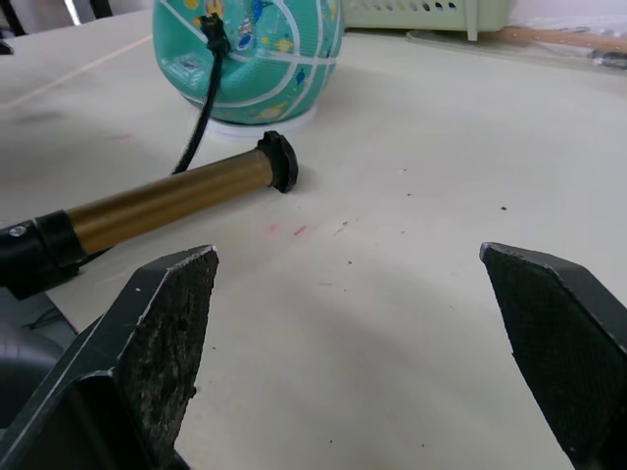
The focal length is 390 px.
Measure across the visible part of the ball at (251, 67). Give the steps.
Real size ≈ 15.5 cm
Edges: (159, 67), (334, 67)
Size in pixels = 334 - 159 = 175 px
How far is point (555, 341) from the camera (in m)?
0.072
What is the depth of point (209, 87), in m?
0.290
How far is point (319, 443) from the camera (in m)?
0.158
